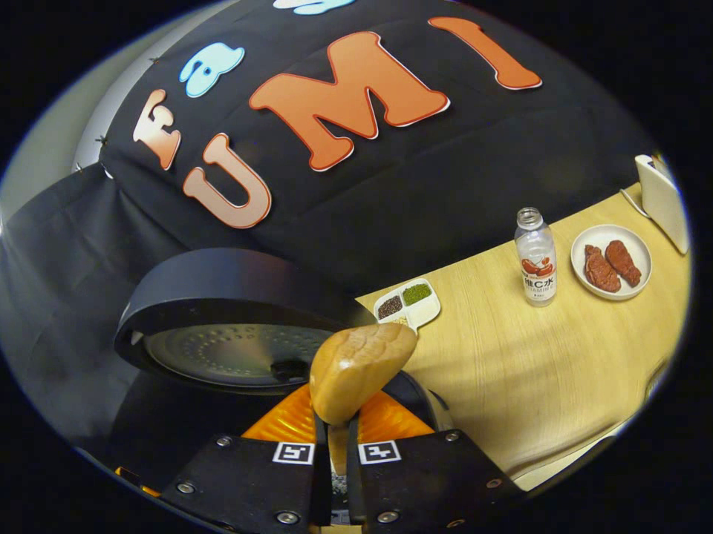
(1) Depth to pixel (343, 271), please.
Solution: 702 mm
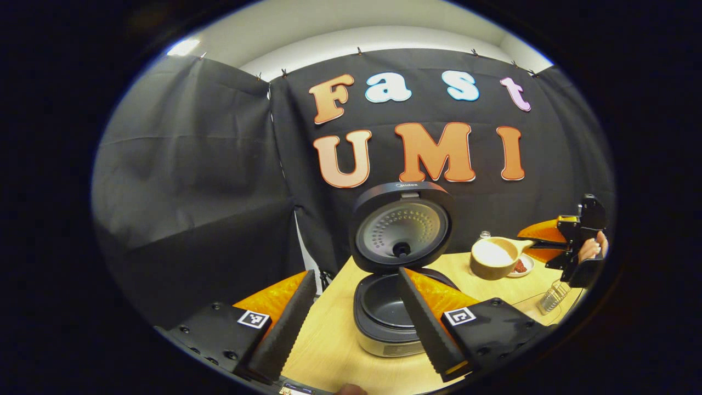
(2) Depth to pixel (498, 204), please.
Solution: 604 mm
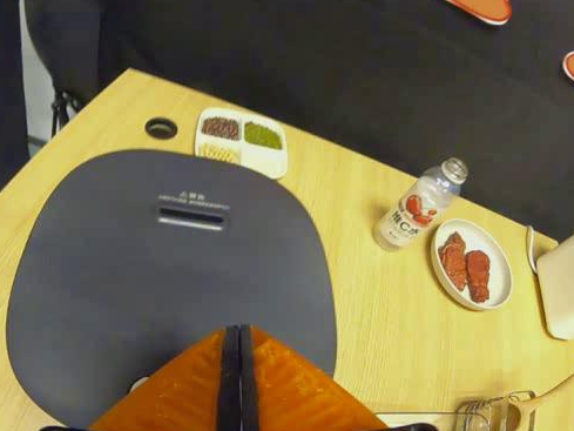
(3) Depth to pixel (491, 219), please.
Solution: 760 mm
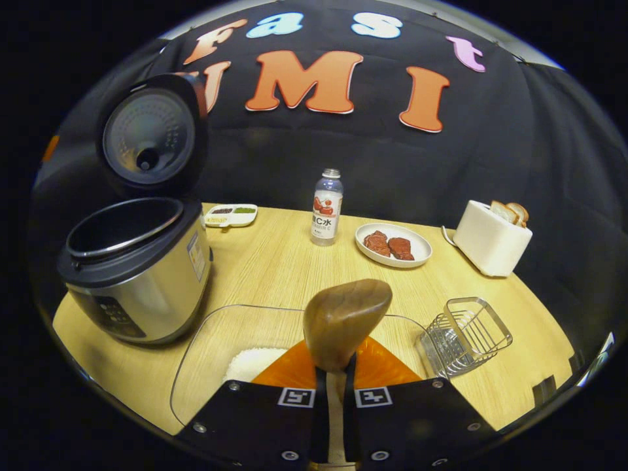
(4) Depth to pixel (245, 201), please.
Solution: 745 mm
